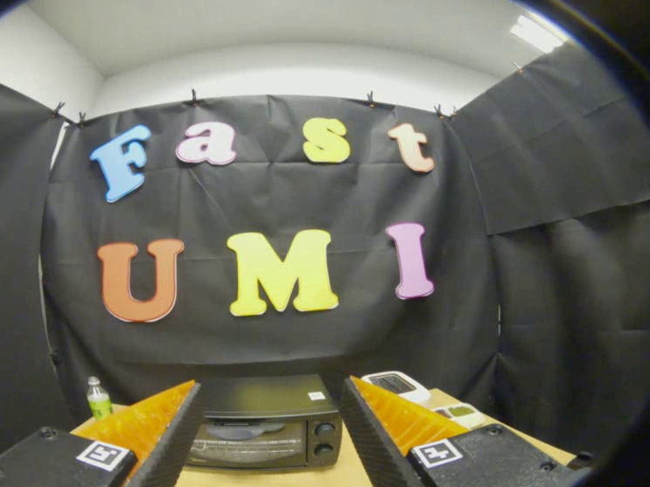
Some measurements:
the toaster oven at pixel column 265, row 426 distance to camera	0.39 m.
the spot at column 202, row 474 depth estimate	0.34 m.
depth order the spot at column 493, row 240 vs the spot at column 169, row 323 - farther	The spot at column 493, row 240.
estimated 3D distance, the spot at column 438, row 249 to the toaster oven at pixel column 265, row 426	0.94 m.
camera depth of the spot at column 284, row 96	1.15 m.
the spot at column 438, row 249 camera range	1.06 m.
distance between the spot at column 202, row 474 and the spot at column 124, row 432	0.56 m.
viewer distance to the spot at column 211, row 131	1.00 m.
